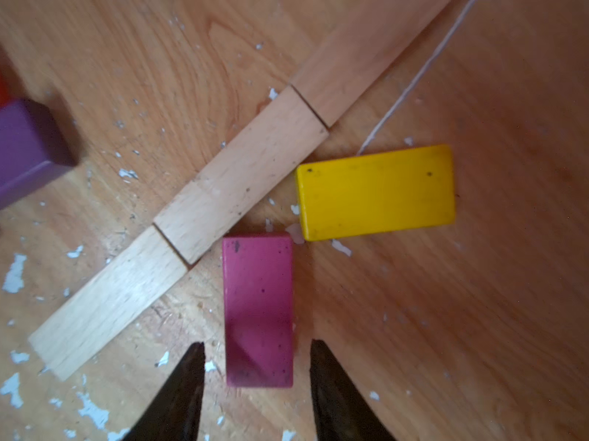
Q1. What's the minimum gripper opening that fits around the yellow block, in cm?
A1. 3.0

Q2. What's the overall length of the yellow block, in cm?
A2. 6.1

